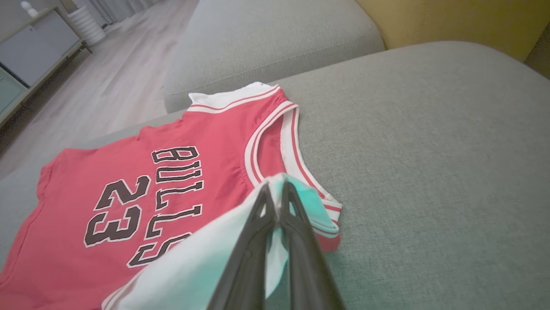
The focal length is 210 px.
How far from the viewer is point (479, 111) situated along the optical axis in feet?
0.73

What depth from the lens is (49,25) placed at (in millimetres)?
1854

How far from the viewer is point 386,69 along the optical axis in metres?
0.30

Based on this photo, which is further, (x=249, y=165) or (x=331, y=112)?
(x=331, y=112)

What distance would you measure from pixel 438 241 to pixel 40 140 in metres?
2.15

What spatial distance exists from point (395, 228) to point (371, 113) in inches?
5.58

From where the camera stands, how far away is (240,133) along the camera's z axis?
278mm

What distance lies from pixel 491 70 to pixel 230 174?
1.180 feet

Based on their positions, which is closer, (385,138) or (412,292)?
(412,292)

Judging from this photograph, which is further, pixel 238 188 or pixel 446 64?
pixel 446 64

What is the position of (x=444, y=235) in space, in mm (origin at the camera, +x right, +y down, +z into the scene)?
(135, 51, 164)

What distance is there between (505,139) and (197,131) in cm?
35.6

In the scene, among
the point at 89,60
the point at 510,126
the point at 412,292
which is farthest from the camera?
the point at 89,60

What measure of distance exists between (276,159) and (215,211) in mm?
86

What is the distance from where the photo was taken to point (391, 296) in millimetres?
152

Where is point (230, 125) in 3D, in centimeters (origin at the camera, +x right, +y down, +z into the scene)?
(-6.3, -6.4, 29.4)

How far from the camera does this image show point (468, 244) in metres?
0.16

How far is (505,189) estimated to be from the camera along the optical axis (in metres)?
0.17

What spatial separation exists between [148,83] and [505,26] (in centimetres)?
166.7

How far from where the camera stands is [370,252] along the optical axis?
170 mm

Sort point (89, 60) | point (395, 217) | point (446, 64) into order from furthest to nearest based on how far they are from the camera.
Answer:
1. point (89, 60)
2. point (446, 64)
3. point (395, 217)

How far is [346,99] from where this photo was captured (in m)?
0.28

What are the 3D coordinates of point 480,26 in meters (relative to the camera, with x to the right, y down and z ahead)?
(0.386, -0.273, 0.372)
